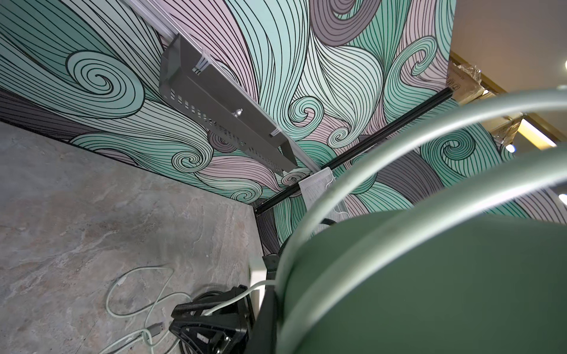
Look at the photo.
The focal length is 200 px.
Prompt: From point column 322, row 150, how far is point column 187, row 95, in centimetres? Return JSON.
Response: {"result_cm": 60.7}

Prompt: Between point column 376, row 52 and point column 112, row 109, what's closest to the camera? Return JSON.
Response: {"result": "point column 112, row 109"}

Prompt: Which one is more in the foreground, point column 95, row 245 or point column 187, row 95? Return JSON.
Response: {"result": "point column 187, row 95"}

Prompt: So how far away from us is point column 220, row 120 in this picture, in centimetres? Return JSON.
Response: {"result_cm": 40.5}

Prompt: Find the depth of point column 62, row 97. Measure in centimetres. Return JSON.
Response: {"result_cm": 43.6}

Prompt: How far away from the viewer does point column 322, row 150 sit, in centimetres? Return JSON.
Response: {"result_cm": 84.8}

